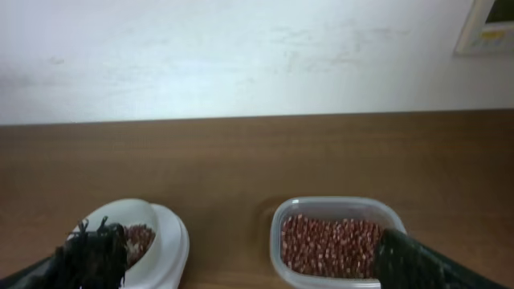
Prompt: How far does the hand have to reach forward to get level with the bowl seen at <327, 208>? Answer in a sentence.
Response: In the gripper's forward direction, the gap from the tips to the bowl seen at <327, 208> measures 22.7 cm.

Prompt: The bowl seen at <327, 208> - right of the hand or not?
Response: Yes

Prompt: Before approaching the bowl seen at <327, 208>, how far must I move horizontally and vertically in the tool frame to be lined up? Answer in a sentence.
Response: The alignment correction needed for the bowl seen at <327, 208> in the gripper's own frame is 10.1 cm to the right and 16.5 cm down.

